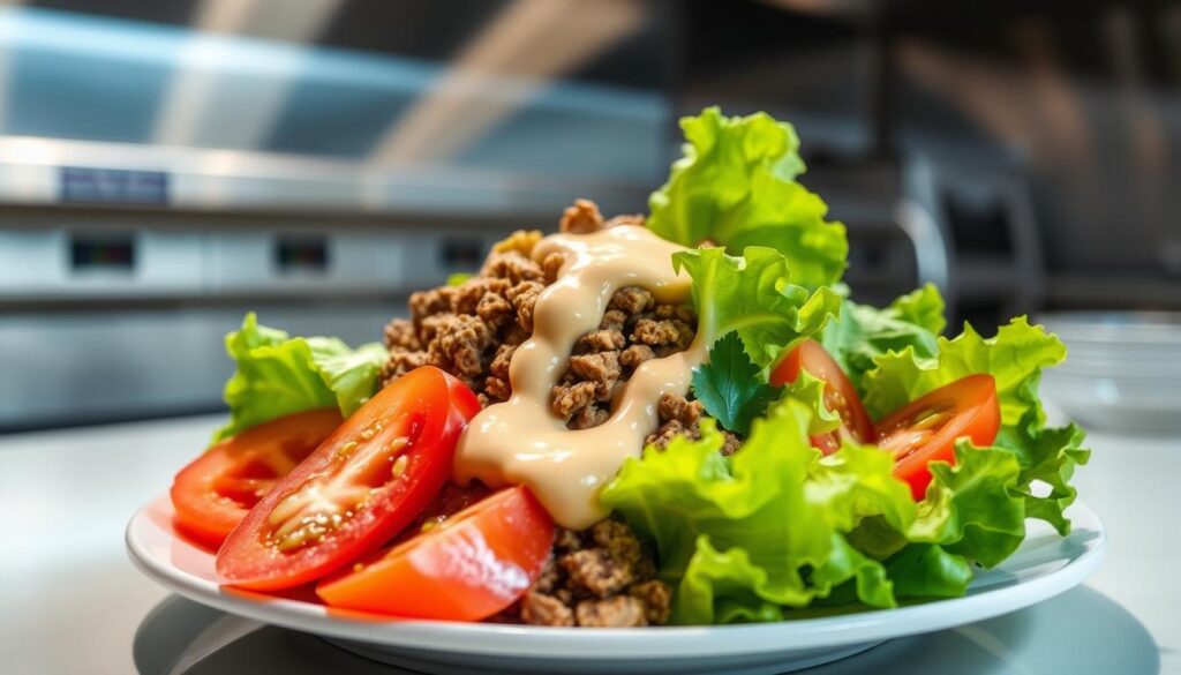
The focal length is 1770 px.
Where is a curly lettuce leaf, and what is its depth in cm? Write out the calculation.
Pixel: (760, 517)
Opposite edges: (600, 497), (912, 519)
Apparent span = sqrt((912 - 600)**2 + (519 - 497)**2) = 313 px
True span ~ 6.9 cm
Distance = focal length * true span / apparent span = 1770 * 6.9 / 313 = 39.0 cm
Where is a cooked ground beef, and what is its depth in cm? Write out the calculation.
Pixel: (577, 398)
Opposite edges: (505, 239), (630, 625)
Apparent span = sqrt((630 - 505)**2 + (625 - 239)**2) = 406 px
True span ~ 10.4 cm
Distance = focal length * true span / apparent span = 1770 * 10.4 / 406 = 45.3 cm
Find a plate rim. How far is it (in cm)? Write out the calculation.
Pixel: (627, 635)
Opposite edges: (152, 578), (1101, 557)
Apparent span = sqrt((1101 - 152)**2 + (578 - 557)**2) = 949 px
True span ~ 19.9 cm
Distance = focal length * true span / apparent span = 1770 * 19.9 / 949 = 37.1 cm
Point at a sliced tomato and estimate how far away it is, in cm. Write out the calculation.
Pixel: (352, 485)
Opposite edges: (234, 584), (465, 388)
Apparent span = sqrt((465 - 234)**2 + (584 - 388)**2) = 303 px
True span ~ 7.3 cm
Distance = focal length * true span / apparent span = 1770 * 7.3 / 303 = 42.6 cm
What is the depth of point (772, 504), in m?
0.387
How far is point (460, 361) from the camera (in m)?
0.464
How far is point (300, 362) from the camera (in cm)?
54.3
